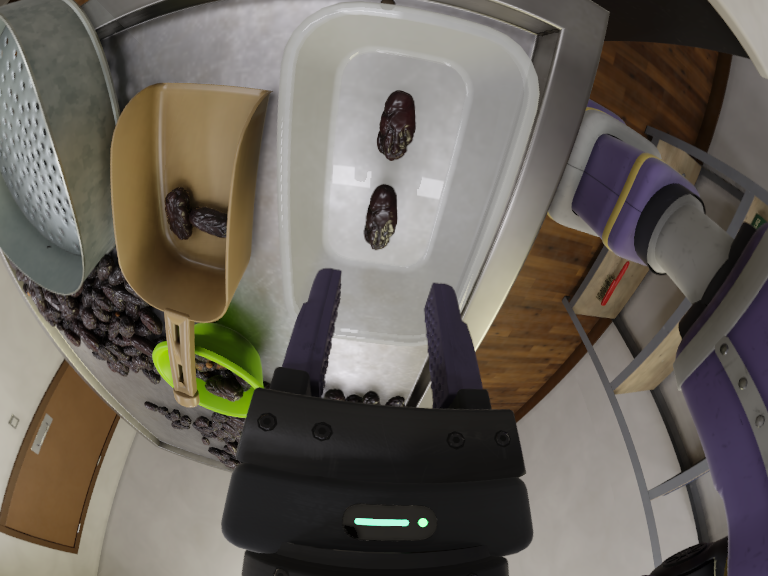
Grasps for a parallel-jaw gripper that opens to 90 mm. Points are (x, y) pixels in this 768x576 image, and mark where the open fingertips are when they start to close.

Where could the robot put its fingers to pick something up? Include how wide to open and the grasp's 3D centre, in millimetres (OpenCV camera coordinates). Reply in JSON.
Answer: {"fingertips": [[361, 117], [432, 130]], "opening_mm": 42, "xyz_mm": [8, -94, 150]}

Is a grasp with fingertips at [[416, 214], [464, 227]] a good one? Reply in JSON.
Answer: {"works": false, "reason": "misses"}

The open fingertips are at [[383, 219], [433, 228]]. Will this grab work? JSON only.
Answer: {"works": false, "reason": "finger_hits_object"}

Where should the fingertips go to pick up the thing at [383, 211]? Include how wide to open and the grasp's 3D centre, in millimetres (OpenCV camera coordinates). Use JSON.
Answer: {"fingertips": [[351, 205], [413, 218]], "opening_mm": 42, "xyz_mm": [-1, -50, 188]}

